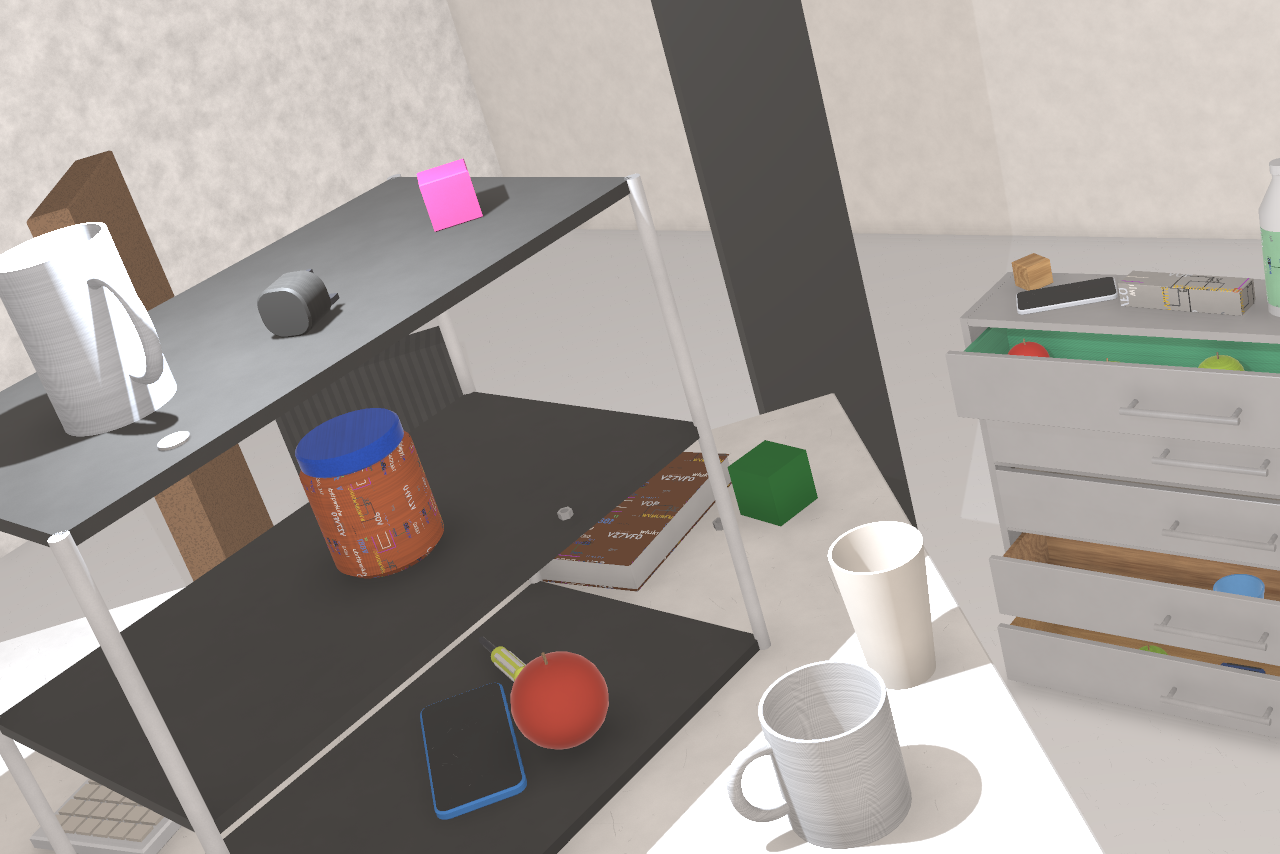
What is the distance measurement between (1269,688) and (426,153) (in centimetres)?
363.1

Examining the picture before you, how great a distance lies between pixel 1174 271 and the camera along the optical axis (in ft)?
12.769

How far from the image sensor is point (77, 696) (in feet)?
3.553

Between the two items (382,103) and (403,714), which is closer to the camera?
(403,714)

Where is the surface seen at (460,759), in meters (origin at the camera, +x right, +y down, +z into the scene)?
(-0.142, 0.262, 1.232)

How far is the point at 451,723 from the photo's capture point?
1.279m

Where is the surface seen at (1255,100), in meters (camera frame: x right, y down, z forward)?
(1.479, -0.785, 3.754)

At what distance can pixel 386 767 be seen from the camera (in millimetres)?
1264

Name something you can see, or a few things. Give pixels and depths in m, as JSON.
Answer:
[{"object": "phone", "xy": [471, 751], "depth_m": 1.238}, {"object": "coin", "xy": [173, 440], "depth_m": 0.892}]

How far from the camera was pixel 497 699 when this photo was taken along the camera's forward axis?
4.240ft

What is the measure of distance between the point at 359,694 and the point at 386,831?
0.805 ft

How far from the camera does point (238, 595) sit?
3.779 ft

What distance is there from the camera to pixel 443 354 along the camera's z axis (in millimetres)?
3904

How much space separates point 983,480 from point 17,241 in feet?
8.698

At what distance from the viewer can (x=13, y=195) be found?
4.194m

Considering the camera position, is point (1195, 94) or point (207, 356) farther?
point (1195, 94)

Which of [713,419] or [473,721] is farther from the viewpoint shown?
[713,419]

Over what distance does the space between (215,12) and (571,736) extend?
3.905 m
